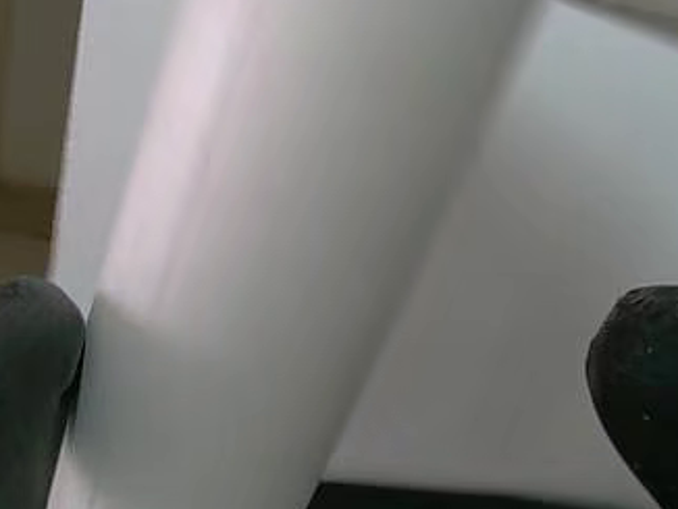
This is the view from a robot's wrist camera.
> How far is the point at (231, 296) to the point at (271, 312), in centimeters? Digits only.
0.5
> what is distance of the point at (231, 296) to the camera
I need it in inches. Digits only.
3.4
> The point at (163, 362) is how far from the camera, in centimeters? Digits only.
8.9
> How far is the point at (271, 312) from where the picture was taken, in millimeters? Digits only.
88
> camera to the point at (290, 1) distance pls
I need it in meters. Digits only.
0.081
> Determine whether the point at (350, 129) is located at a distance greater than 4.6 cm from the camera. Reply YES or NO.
YES
